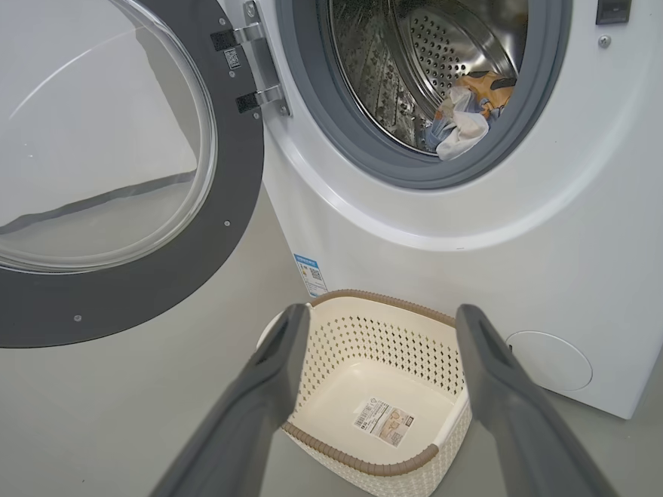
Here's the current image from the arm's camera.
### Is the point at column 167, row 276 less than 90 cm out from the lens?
Yes

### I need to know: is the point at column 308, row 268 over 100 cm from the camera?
No

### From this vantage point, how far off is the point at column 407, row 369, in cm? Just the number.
56.8

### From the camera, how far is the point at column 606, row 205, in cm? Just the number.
29.3

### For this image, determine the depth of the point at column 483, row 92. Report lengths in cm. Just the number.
46.1

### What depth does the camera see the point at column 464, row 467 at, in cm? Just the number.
43.2

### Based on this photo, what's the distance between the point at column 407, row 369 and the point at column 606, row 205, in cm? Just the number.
37.5

